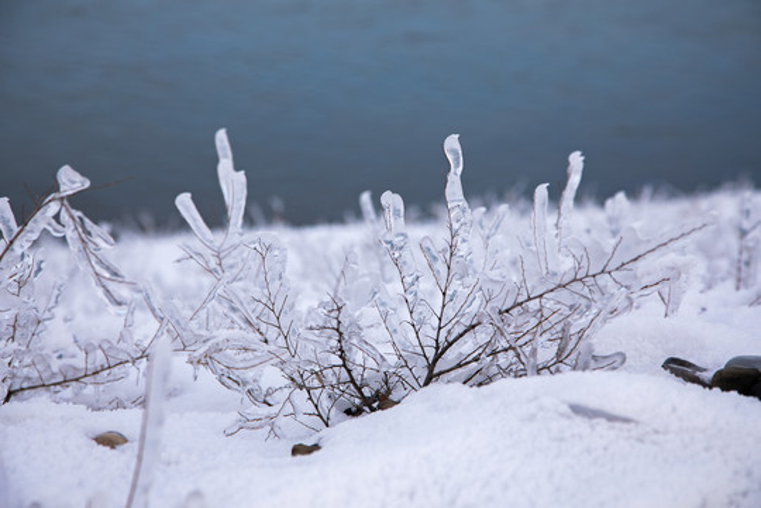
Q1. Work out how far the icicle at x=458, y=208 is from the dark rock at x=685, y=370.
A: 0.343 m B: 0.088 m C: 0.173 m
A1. A: 0.343 m

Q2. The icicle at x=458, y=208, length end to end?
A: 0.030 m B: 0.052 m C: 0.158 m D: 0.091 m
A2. C: 0.158 m

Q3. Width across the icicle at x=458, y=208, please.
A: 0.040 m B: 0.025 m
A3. B: 0.025 m

